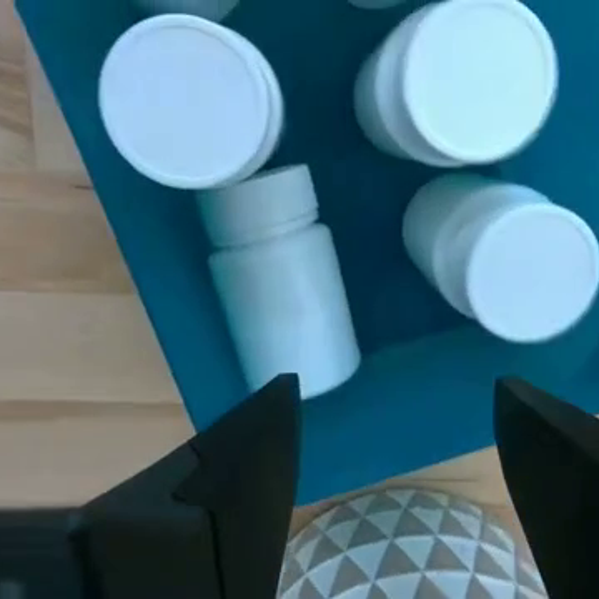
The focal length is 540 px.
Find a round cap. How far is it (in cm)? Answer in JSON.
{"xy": [185, 108], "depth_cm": 11.5}
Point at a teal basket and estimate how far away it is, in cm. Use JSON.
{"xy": [421, 366], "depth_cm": 21.0}
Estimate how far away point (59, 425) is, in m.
0.212
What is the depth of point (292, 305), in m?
0.163
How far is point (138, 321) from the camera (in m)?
0.202
